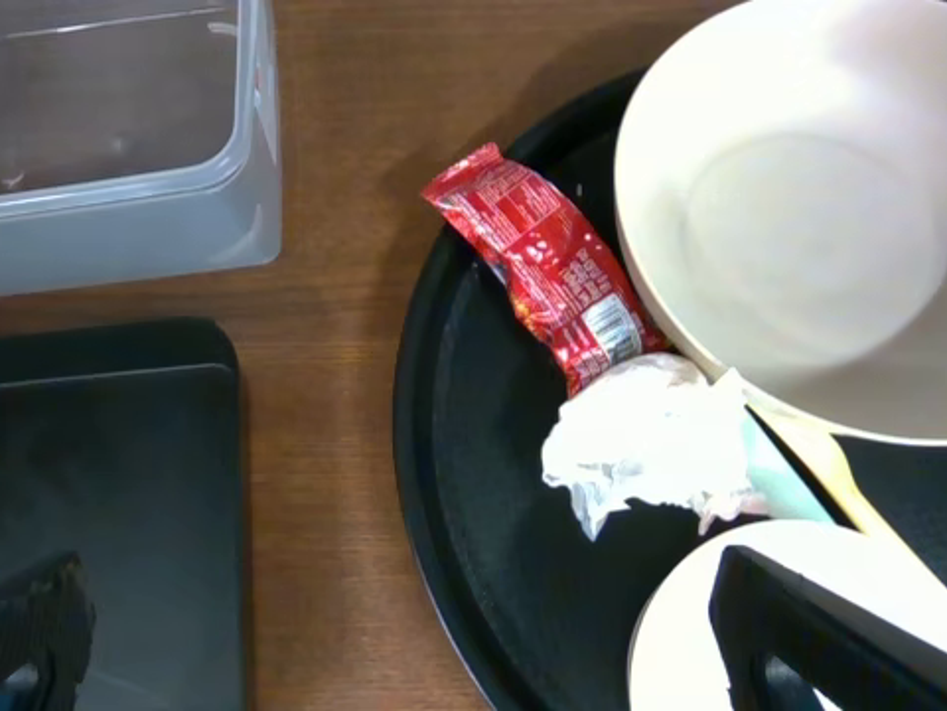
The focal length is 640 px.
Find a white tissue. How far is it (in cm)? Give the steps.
Location: (644, 443)
Edge pixels: (543, 468), (743, 430)
Size in pixels = √((743 - 543)² + (468 - 430)²) = 204 px
True size ≈ 7.8 cm
Distance = focal length × true size / size in pixels = 640 × 7.8 / 204 = 24.5 cm
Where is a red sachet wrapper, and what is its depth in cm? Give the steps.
Location: (515, 218)
Edge pixels: (510, 293), (594, 231)
Size in pixels = √((594 - 510)² + (293 - 231)²) = 104 px
True size ≈ 4.4 cm
Distance = focal length × true size / size in pixels = 640 × 4.4 / 104 = 27.1 cm
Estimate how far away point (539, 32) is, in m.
0.347
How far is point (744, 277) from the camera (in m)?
0.294
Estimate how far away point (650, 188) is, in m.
0.288
